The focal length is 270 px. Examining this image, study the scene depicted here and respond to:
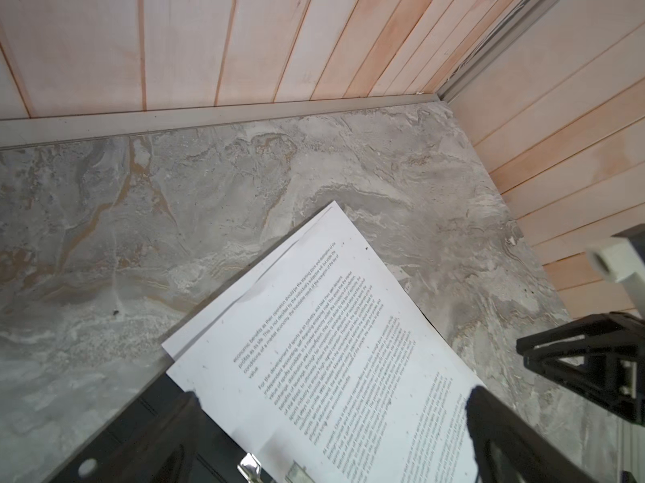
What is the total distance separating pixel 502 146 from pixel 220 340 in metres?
0.69

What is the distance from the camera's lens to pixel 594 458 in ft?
1.35

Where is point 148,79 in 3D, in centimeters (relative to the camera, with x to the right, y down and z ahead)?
(-14.4, -12.6, 23.6)

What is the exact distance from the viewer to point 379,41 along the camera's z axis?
0.36m

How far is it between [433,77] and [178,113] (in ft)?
1.68

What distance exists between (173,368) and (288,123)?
0.854ft

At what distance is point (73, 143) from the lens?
209 millimetres

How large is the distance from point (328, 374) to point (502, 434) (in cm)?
18.4

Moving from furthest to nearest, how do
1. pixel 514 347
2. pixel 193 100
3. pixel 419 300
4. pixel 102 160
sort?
pixel 514 347, pixel 419 300, pixel 193 100, pixel 102 160

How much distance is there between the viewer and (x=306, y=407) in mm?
219

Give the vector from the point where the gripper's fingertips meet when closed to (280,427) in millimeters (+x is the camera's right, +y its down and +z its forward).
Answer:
(-35, 80, 112)

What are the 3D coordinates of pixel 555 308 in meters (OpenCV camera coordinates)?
(0.479, 0.130, 0.531)

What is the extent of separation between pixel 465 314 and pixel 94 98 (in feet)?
1.50

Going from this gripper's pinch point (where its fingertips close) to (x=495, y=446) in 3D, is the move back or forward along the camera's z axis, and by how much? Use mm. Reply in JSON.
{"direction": "back", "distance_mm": 19}

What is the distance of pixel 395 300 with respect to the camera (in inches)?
12.20

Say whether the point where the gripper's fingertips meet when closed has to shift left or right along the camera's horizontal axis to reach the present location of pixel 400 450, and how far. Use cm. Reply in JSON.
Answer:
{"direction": "right", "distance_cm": 7.0}

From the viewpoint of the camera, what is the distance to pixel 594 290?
0.57 metres

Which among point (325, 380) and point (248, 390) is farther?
point (325, 380)

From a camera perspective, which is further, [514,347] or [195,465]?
[514,347]

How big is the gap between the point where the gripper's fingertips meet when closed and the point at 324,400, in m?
0.15

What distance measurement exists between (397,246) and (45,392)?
32.6 cm

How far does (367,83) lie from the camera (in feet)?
1.42

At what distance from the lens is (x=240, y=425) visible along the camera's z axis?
0.633 ft

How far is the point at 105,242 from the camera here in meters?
0.19

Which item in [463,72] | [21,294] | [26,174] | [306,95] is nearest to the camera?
[21,294]

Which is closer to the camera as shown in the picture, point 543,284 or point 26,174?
point 26,174

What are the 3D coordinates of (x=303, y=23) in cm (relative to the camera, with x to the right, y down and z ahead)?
(-1.8, -20.3, 27.5)
